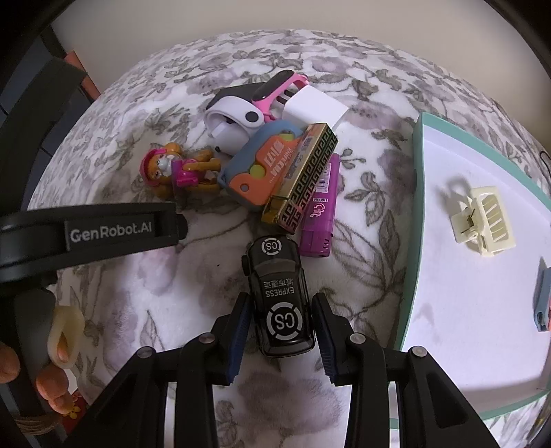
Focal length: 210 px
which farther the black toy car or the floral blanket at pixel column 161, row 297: the floral blanket
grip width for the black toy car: 29 mm
